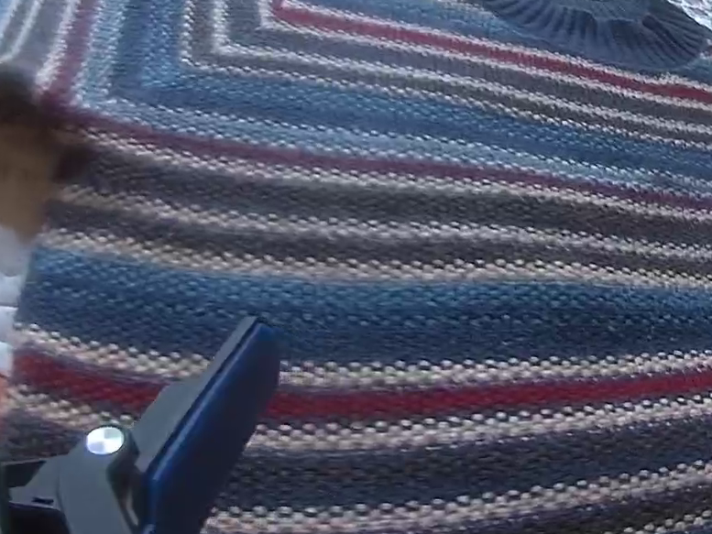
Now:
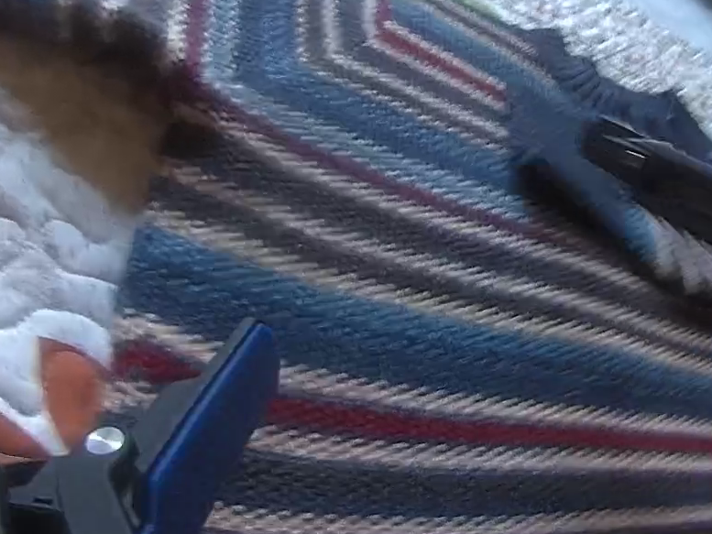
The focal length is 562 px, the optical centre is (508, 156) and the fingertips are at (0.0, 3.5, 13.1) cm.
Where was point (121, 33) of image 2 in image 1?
out of view
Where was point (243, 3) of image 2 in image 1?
[124, 27]
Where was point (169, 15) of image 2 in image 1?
[46, 58]
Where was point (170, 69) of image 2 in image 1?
[40, 102]
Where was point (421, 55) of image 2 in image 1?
[325, 22]
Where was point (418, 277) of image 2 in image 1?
[301, 244]
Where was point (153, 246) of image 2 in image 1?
[40, 264]
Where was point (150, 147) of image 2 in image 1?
[51, 178]
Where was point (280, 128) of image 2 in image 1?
[154, 128]
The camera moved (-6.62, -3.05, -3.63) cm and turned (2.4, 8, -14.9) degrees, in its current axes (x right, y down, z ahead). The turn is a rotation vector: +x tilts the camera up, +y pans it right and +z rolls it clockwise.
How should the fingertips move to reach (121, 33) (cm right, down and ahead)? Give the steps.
Same point in image 1: out of view, so can't triangulate
Depth: about 16.9 cm
Right of the camera: about -14.4 cm
Down from the camera: about -4.6 cm
Offset = (right, down, depth) - fingertips = (-14.4, -4.6, 16.9) - (0.0, 3.5, 13.1) = (-14.4, -8.1, 3.8) cm
Between the fingers? no
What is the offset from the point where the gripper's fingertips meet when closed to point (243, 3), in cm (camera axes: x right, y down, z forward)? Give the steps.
Same point in image 1: (124, 27)
Lens distortion: too large to triangulate
Depth: about 22.7 cm
Right of the camera: about -12.0 cm
Down from the camera: about -7.0 cm
Offset = (right, down, depth) - fingertips = (-12.0, -7.0, 22.7) - (0.0, 3.5, 13.1) = (-12.0, -10.5, 9.6) cm
Between the fingers? no
